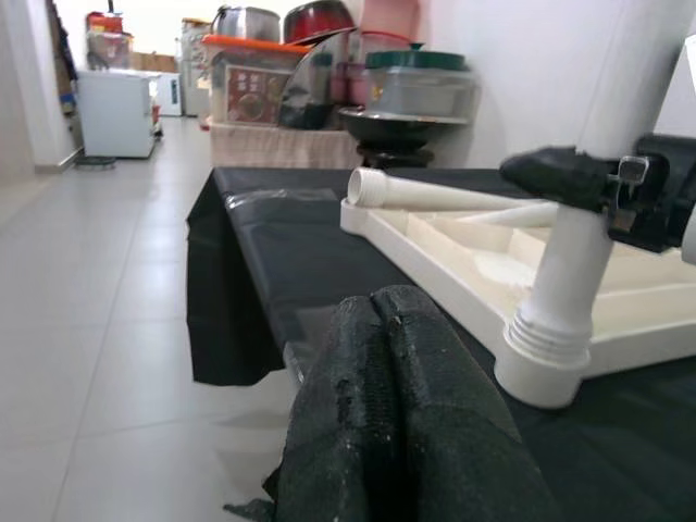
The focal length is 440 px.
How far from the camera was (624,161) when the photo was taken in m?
0.230

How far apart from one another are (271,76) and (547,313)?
1.412 metres

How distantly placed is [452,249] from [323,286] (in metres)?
0.139

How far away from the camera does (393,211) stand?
0.560m

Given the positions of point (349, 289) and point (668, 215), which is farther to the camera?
point (349, 289)

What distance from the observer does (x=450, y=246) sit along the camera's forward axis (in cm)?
46.3

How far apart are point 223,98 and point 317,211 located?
1019mm

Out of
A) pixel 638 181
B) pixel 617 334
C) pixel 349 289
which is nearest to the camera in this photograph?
pixel 638 181

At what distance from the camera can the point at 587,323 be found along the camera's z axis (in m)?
0.280

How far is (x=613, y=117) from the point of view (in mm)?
235

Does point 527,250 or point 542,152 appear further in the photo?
point 527,250

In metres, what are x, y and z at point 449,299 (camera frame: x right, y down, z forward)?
(0.084, 0.038, 0.404)

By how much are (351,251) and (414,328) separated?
44.7cm

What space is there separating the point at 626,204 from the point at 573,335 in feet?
0.289

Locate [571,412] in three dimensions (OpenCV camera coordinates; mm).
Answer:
(143, 104, 297)

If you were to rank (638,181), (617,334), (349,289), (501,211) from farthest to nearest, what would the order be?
1. (501,211)
2. (349,289)
3. (617,334)
4. (638,181)

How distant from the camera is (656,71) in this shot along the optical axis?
0.223 m

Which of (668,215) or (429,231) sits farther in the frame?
(429,231)

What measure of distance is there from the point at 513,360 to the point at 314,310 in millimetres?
174

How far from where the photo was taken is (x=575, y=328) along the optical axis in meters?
0.277

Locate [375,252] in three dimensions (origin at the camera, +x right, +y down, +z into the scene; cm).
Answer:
(2.2, -0.6, 52.6)

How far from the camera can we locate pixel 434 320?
0.270ft

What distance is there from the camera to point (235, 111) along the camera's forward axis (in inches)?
58.22
